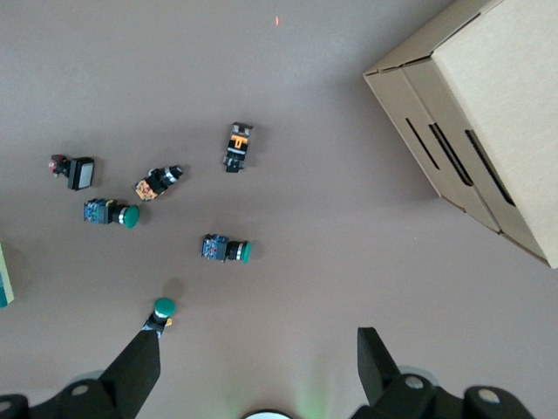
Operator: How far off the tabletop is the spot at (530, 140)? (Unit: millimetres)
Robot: About 254 mm
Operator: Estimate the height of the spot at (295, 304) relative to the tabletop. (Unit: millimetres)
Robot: About 0 mm
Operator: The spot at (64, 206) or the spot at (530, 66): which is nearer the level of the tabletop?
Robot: The spot at (64, 206)
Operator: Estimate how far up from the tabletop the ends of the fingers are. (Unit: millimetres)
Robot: About 410 mm
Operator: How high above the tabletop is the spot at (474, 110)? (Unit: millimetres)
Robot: About 253 mm
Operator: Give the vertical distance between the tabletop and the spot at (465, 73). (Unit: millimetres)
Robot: About 253 mm
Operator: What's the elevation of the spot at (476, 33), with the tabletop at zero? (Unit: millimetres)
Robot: About 253 mm
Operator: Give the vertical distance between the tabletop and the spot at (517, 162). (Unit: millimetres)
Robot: About 254 mm
